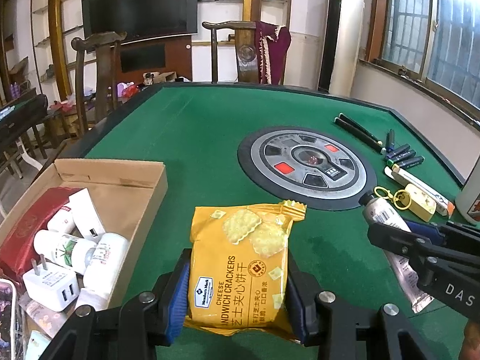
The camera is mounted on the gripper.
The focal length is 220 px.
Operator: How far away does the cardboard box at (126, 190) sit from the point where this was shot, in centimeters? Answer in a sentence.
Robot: Relative to the camera, the cardboard box at (126, 190) sits at a depth of 26.4 cm.
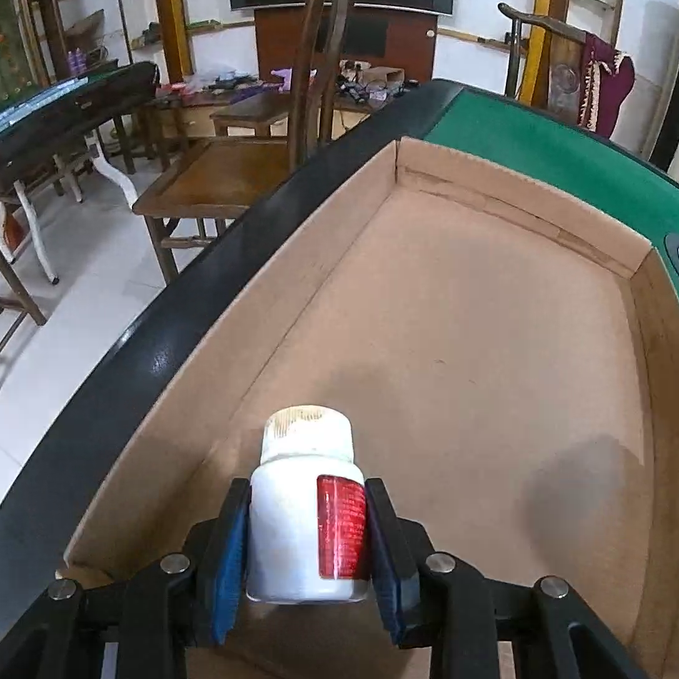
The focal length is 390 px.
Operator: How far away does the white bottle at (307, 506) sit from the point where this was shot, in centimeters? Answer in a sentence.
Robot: Relative to the camera, the white bottle at (307, 506) sits at a depth of 9.3 cm.
